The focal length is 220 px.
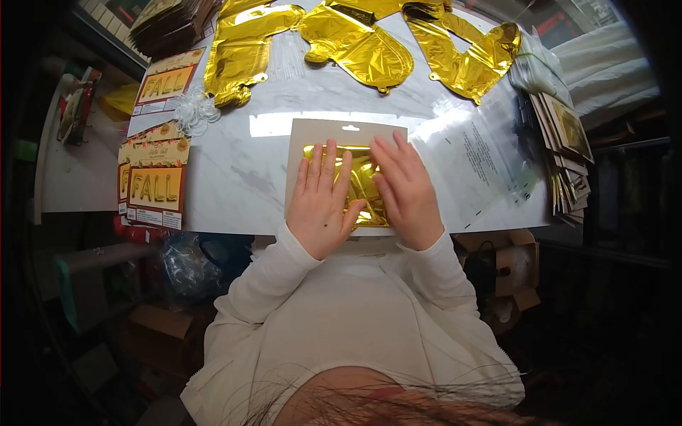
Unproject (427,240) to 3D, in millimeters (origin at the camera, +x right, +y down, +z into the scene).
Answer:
(116, 49, 286)

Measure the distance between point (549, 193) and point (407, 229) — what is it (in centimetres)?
48.0

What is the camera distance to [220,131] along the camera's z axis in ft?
1.065

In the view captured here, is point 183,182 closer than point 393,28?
Yes

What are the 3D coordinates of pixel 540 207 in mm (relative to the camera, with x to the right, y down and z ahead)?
(488, 5, 379)

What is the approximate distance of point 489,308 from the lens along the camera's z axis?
0.736 meters

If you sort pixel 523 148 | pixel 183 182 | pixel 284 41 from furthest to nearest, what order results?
pixel 523 148 → pixel 284 41 → pixel 183 182

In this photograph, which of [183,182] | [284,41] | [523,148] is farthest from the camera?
[523,148]

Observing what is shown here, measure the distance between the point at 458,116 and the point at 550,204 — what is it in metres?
0.381

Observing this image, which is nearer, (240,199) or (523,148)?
(240,199)

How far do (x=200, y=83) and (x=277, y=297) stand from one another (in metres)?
0.427

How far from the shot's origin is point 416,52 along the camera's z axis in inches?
13.80

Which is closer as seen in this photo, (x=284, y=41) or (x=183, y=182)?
(x=183, y=182)

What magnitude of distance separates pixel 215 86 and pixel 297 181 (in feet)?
0.839

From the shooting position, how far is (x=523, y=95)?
1.170ft

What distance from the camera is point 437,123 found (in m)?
0.352

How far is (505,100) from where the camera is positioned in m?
0.364

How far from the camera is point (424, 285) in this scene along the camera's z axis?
356 mm

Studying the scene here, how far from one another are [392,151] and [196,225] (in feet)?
1.143

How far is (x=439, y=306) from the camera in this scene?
1.113ft

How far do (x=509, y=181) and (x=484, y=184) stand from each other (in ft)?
0.264

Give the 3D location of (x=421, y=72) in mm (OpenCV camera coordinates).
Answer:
(151, -261, 350)

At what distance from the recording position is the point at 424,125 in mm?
350
